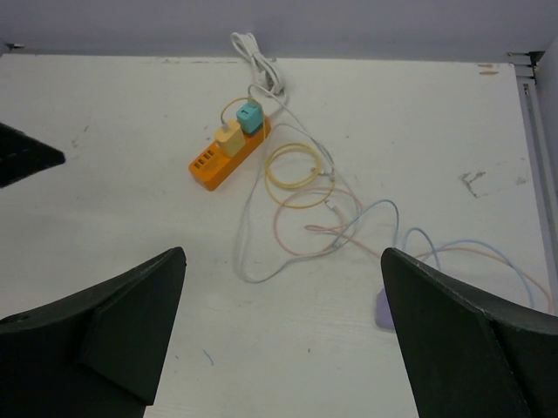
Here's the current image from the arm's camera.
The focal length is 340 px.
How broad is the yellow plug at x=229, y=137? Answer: Somewhere near 43 mm.
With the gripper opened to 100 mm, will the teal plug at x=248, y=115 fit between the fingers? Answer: Yes
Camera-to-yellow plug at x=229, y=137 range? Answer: The depth is 522 mm.
